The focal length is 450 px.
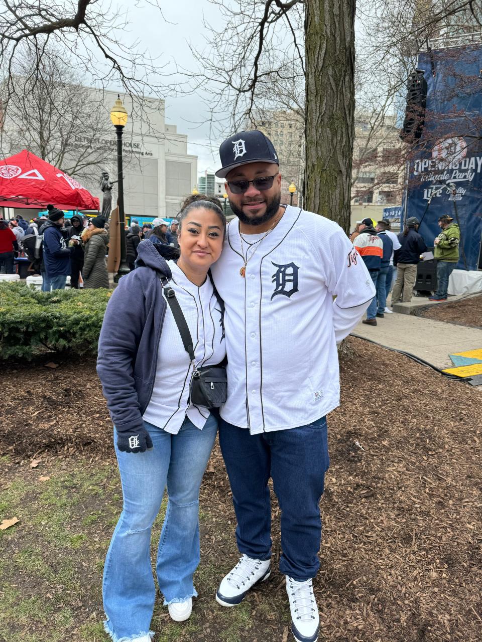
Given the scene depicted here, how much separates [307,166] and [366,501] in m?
3.08

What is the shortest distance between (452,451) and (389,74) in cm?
865

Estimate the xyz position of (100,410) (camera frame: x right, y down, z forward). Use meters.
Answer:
(-1.24, 0.79, 3.94)

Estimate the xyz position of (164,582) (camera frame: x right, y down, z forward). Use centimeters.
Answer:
(-36, 122, 208)

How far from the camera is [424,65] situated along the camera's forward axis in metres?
11.4

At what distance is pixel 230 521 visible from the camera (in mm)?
2775

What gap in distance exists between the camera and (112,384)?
5.59 ft

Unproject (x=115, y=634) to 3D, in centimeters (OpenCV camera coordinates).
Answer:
(-54, 134, 190)

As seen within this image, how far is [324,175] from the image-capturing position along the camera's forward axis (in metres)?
4.29

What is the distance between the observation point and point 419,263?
11562 millimetres

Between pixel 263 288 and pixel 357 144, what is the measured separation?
24815 millimetres

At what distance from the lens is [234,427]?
202 centimetres

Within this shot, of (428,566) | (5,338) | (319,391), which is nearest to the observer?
(319,391)

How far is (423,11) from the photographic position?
706 centimetres

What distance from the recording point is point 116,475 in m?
3.17

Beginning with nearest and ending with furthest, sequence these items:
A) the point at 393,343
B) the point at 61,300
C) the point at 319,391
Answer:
the point at 319,391 → the point at 61,300 → the point at 393,343

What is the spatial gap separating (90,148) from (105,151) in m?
0.97

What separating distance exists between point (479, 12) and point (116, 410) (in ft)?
36.7

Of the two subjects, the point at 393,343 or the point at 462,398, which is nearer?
the point at 462,398

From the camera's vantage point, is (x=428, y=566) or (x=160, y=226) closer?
(x=428, y=566)

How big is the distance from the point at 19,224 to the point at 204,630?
18.9 metres

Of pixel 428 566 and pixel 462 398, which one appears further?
pixel 462 398

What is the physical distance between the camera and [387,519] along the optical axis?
2752 millimetres
